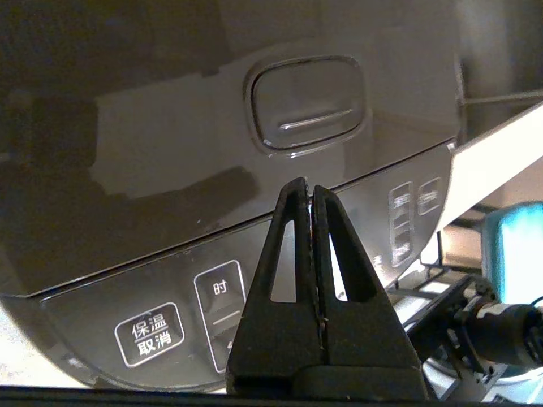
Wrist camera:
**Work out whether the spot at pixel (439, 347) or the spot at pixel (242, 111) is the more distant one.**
The spot at pixel (439, 347) is further.

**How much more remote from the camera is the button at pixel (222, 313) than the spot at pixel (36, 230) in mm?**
About 38 millimetres.

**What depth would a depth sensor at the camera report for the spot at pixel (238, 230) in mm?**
About 144 millimetres from the camera.

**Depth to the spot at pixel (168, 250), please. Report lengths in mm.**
The depth is 130 millimetres.

